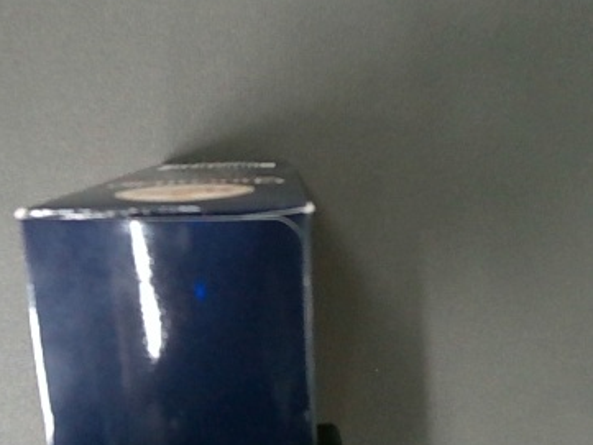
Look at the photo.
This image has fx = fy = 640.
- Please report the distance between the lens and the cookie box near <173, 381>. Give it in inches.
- around 3.8 in
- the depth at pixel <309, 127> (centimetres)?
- around 20.6 cm
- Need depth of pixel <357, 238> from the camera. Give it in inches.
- around 8.3 in
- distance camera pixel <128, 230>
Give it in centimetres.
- around 9.2 cm
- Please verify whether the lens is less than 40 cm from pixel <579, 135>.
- yes
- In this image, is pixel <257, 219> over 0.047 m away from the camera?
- yes
